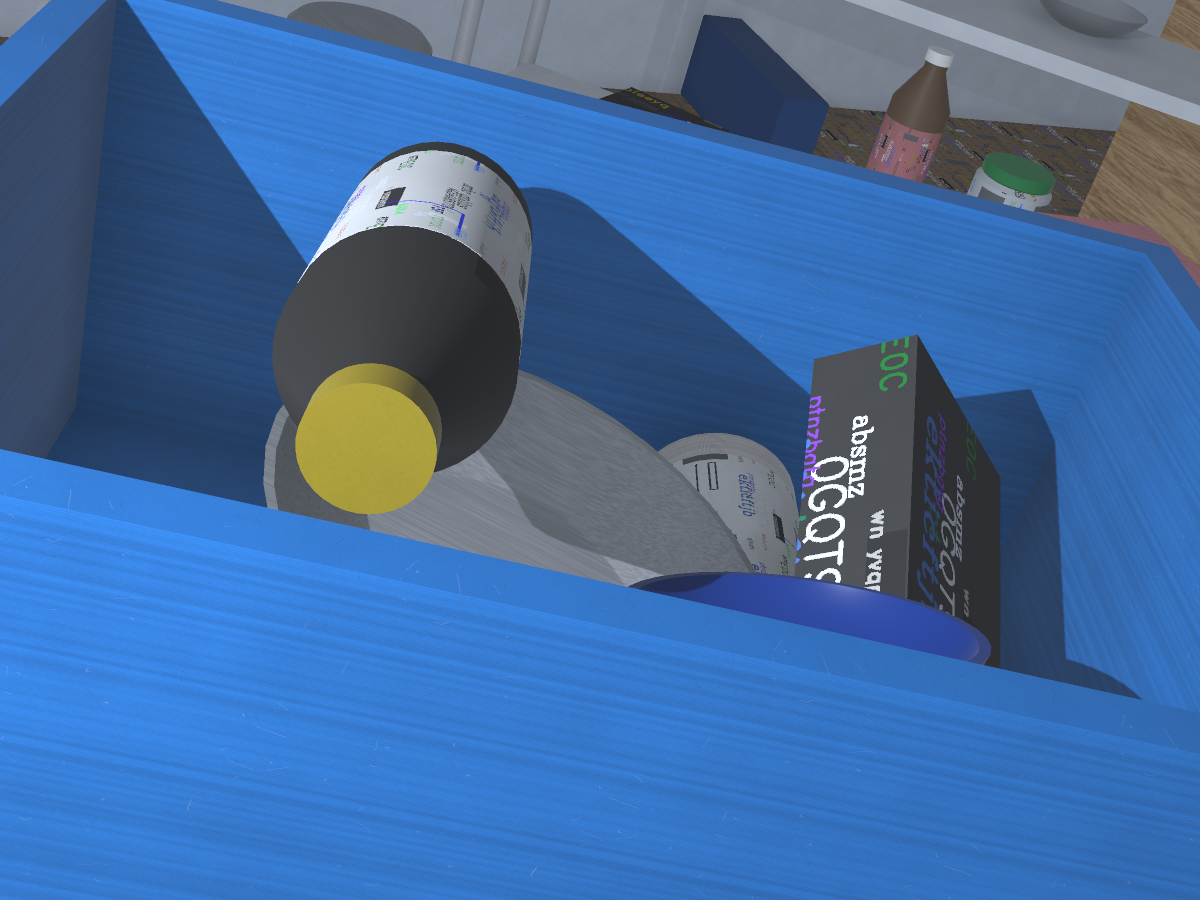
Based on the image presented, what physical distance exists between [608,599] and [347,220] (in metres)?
0.16

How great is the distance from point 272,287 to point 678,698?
32.2cm

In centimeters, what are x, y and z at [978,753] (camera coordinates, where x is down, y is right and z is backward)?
(6.2, 7.7, -31.8)

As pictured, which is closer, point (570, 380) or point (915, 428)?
point (915, 428)

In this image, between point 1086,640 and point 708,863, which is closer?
point 708,863

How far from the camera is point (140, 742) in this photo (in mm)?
319

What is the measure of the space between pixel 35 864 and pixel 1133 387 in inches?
15.58

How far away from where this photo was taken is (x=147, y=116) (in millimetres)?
547

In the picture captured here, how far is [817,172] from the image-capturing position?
0.56m

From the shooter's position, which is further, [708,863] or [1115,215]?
[1115,215]

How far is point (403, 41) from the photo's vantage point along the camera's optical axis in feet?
2.30

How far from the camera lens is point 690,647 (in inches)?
11.97

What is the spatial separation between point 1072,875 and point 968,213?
28.9 cm

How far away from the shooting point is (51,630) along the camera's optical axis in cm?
30.4

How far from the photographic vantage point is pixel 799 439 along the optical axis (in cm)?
61.3

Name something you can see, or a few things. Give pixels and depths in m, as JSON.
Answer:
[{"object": "bottle", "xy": [406, 326], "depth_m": 0.356}]

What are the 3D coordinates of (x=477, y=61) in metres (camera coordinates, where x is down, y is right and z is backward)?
(-0.889, -0.280, -3.585)

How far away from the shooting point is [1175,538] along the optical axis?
0.50 meters
